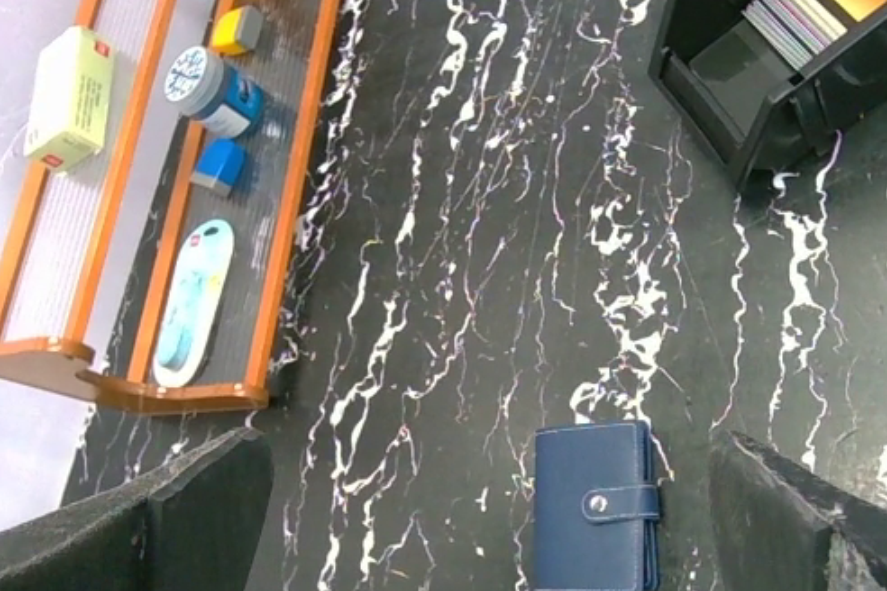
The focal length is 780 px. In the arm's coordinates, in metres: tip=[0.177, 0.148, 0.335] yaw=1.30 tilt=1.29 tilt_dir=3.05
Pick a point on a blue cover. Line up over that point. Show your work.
Blue cover: at (594, 460)
Where the gripper would land: (824, 577)
Offset right in the picture ≈ -0.122 m
Offset up in the picture ≈ 0.075 m
Picture right, in the arm's axes = (cos(yaw), sin(yaw)) = (cos(1.30), sin(1.30)) = (0.267, 0.964)
Picture up, in the arm's axes = (-sin(yaw), cos(yaw)) = (-0.964, 0.267)
Move = offset right × picture right + offset up × picture up = -0.122 × (0.267, 0.964) + 0.075 × (-0.964, 0.267) = (-0.105, -0.098) m
Goal = tip + move = (0.177, 0.148) + (-0.105, -0.098) = (0.072, 0.050) m
Distance to move = √((-0.105)² + (-0.098)²) = 0.144 m
Lined up before moving (within 0.02 m)? 0.144 ≥ 0.02, so no
